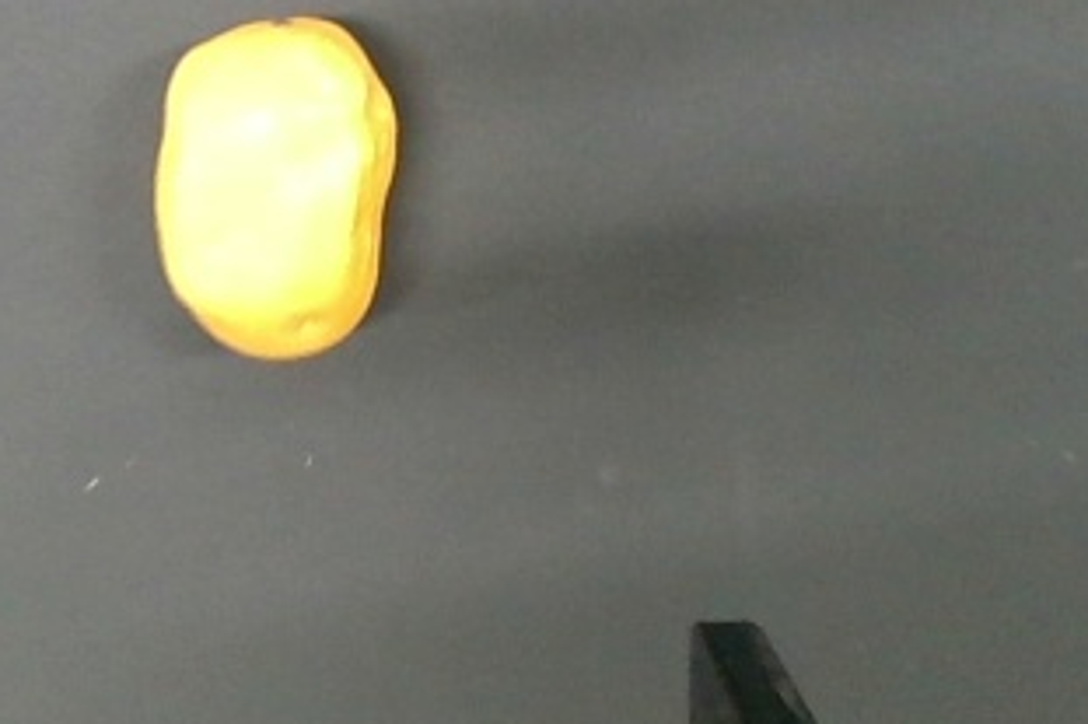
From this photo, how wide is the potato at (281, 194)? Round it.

6 centimetres

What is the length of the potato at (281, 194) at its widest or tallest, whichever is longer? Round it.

9 centimetres

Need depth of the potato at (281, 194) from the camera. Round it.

34 centimetres

